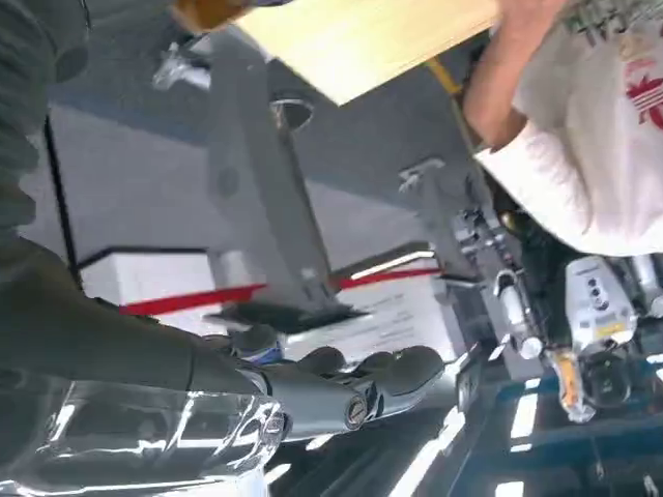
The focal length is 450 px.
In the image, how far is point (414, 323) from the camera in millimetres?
5767

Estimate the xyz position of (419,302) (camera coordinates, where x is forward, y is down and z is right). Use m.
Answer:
(5.758, 0.701, 1.126)

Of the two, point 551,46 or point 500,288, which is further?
point 500,288

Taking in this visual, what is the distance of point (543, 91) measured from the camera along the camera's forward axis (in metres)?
0.818

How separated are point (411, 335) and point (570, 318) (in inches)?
161.62

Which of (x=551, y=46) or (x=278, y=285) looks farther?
(x=278, y=285)

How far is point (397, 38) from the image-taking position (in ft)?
1.678

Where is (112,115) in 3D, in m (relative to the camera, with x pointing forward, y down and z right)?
(1.622, -0.482, -0.792)

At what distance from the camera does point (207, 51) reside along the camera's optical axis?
144.8 centimetres

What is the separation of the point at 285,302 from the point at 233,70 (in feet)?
2.449

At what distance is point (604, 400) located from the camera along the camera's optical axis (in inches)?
74.10

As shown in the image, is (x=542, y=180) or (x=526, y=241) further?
(x=526, y=241)

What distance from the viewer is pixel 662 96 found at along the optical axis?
76.8 cm

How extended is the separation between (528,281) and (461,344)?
4077mm

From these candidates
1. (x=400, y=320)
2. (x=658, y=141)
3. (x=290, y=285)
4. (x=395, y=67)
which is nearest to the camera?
(x=395, y=67)

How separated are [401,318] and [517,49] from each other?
5420mm

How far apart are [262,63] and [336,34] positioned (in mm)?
1141

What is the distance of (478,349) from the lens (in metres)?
5.655

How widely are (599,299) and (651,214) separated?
1.143 m

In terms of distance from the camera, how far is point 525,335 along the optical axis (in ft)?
5.859

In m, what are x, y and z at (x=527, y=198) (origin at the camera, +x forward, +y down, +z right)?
(0.775, -0.087, 0.342)

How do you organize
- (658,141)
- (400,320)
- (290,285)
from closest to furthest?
(658,141), (290,285), (400,320)

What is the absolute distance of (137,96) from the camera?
157.4 cm
